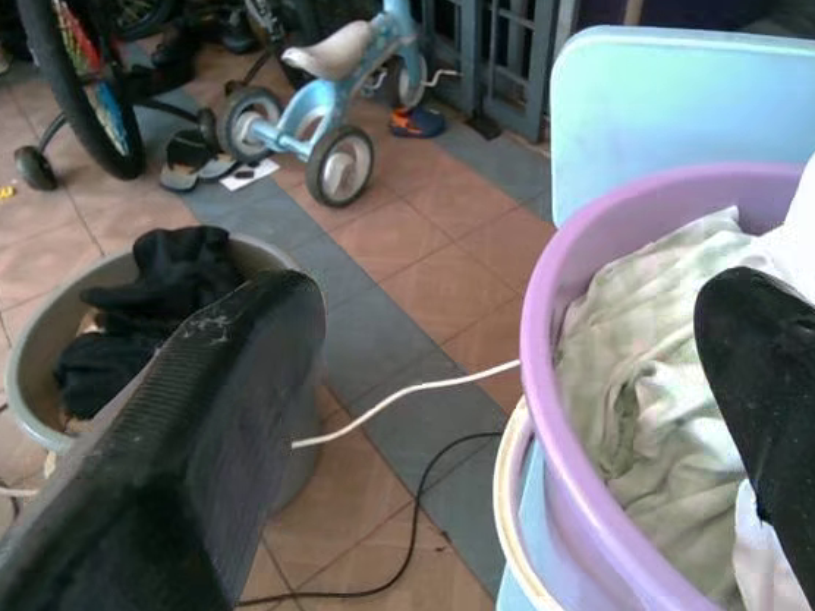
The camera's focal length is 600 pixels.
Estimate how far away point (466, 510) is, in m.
0.868
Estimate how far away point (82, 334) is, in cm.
63.8
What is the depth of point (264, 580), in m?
0.799
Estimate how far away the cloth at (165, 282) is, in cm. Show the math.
True size ~ 25.2 cm
Edges: (57, 379), (225, 230)
Size in the image = sqrt((225 - 57)**2 + (379 - 230)**2) = 225 px
Depth = focal length * true size / size in the image = 600 * 25.2 / 225 = 67.2 cm
